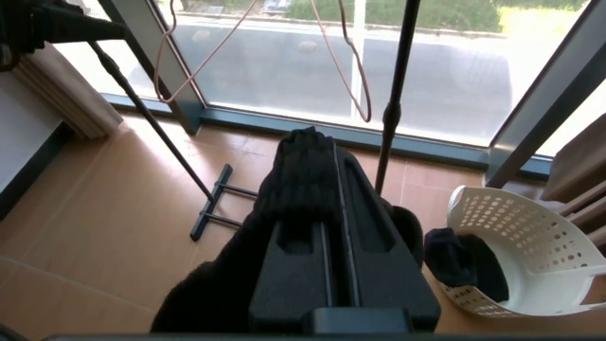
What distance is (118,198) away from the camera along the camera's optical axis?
1.51m

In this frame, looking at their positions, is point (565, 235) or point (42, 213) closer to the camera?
point (565, 235)

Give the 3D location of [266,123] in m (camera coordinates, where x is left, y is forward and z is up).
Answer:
(0.175, 1.599, 0.249)

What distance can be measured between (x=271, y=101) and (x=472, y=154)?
0.99 m

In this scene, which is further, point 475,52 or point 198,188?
point 198,188

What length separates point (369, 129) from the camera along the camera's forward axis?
150.5 cm

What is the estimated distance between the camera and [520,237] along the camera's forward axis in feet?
3.60

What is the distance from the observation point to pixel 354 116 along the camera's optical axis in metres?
1.48

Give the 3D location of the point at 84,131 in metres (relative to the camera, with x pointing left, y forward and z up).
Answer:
(1.216, 1.710, 0.226)

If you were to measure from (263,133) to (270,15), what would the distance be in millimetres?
633

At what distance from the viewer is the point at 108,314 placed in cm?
121.7

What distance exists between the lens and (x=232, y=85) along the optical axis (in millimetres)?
1538

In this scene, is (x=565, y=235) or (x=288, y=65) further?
(x=288, y=65)

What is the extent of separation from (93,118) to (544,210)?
2063mm

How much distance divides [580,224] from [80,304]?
77.47 inches

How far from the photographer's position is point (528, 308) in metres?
1.00

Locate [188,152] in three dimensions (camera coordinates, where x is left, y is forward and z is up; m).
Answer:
(0.587, 1.614, 0.096)

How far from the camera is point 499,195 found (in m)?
1.00

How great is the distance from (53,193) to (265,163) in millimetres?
1123

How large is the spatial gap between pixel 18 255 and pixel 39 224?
15.6 cm

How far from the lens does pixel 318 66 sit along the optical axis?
126.9 centimetres
